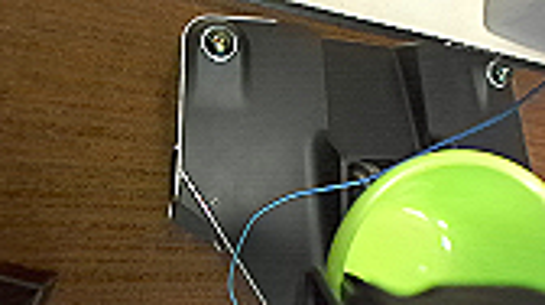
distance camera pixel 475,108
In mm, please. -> About 556 mm.
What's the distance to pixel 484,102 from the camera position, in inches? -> About 22.2 in.
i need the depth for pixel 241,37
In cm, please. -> About 46.1 cm.
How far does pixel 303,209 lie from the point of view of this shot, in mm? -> About 416 mm.
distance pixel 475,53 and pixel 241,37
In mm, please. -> About 455 mm.
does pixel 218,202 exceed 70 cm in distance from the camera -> Nope.
